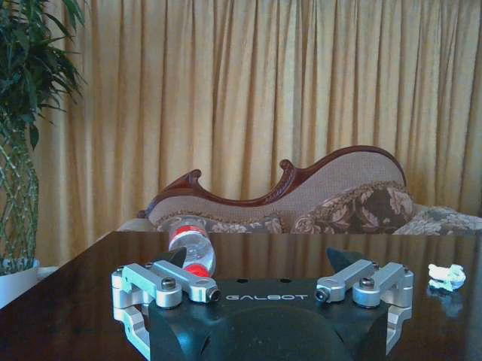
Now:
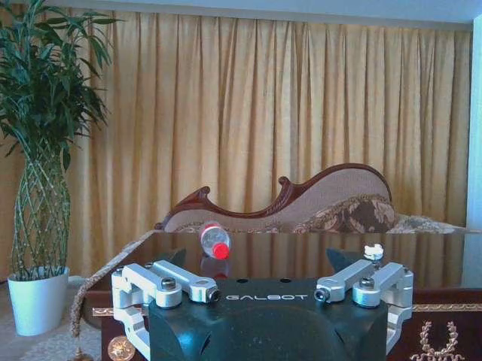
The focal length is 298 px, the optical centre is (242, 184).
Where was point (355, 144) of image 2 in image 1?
[365, 124]
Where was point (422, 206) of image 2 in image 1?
[435, 195]
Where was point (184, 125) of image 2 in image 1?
[173, 100]
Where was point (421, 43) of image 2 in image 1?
[443, 11]
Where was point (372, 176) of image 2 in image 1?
[386, 160]
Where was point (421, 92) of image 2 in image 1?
[440, 68]
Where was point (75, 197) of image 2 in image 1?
[48, 179]
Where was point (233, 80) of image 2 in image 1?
[229, 50]
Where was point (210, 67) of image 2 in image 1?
[204, 33]
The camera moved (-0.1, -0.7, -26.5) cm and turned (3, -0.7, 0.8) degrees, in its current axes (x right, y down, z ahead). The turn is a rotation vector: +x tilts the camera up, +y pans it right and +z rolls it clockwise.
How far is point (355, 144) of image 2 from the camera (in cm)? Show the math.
Same point in image 1: (365, 124)
Lens distortion: small
Without the rotation = (365, 124) rotated by (-3, 0.7, -0.8) degrees = (367, 138)
Disparity in x = 367 - 355 = 12 px
Pixels from centre = 367 - 242 = 125 px
Depth = (focal length · move right - pixels from centre · move ahead) / disparity = (298 · (-0.1) - 125 · (-26.5)) / 12 = (-29.8 - (-3312.5)) / 12 = 3282.7 / 12 = 273.6 cm
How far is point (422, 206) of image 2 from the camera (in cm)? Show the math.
Same point in image 1: (435, 195)
Lens distortion: small
Without the rotation = (435, 195) rotated by (-3, 0.7, -0.8) degrees = (441, 208)
Disparity in x = 441 - 422 = 19 px
Pixels from centre = 441 - 242 = 199 px
Depth = (focal length · move right - pixels from centre · move ahead) / disparity = (298 · (-0.1) - 199 · (-26.5)) / 19 = (-29.8 - (-5273.5)) / 19 = 5243.7 / 19 = 276.0 cm
